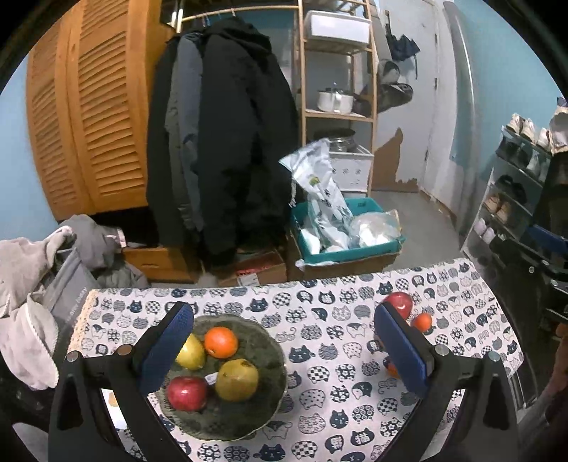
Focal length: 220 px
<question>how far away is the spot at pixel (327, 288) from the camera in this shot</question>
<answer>0.480 m</answer>
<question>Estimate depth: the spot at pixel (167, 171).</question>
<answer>0.557 m</answer>
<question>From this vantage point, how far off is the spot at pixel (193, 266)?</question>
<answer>0.937 m</answer>
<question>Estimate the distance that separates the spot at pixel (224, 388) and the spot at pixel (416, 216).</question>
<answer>1.691 m</answer>
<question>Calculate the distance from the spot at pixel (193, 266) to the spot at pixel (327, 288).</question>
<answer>0.684 m</answer>
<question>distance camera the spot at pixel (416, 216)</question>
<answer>1.461 m</answer>
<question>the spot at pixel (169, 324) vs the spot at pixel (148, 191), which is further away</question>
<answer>the spot at pixel (148, 191)</answer>
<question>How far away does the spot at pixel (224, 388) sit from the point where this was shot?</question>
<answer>0.273 m</answer>
